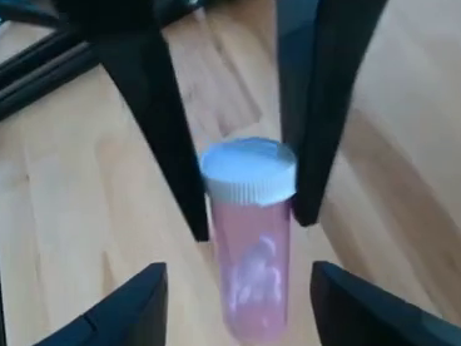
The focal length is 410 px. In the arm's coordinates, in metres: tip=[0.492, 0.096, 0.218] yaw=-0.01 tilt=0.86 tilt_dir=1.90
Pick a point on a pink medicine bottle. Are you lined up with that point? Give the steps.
Pink medicine bottle: at (247, 164)
Spot straight below the gripper: (256, 288)
Gap right in the image ~ 0.005 m (measured in the arm's xy plane; from this camera angle, the point appears left of the landing spot)
Gap up in the image ~ 0.029 m
Image right, in the arm's axes = (cos(yaw), sin(yaw)) = (cos(-0.01), sin(-0.01)) = (1.000, -0.010)
Image up, in the arm's axes = (-sin(yaw), cos(yaw)) = (0.010, 1.000)
Move = gap right * image right + gap up * image up = 0.005 * (1.000, -0.010) + 0.029 * (0.010, 1.000) = (0.005, 0.029) m
Goal = tip + move = (0.492, 0.096) + (0.005, 0.029) = (0.497, 0.125) m
Distance to move = sqrt(0.005**2 + 0.029**2) = 0.029 m
Lined up (within 0.02 m)? 0.029 >= 0.02, so no
